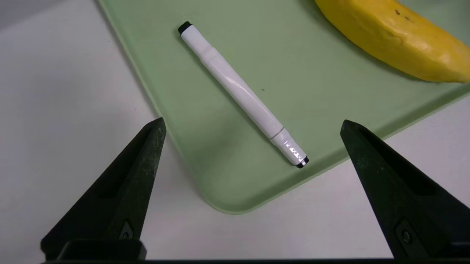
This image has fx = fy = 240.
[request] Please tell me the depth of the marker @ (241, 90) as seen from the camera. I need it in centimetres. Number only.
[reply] 19.5
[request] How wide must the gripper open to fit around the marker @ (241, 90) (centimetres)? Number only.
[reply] 1.6
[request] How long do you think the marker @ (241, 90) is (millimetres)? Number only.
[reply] 156
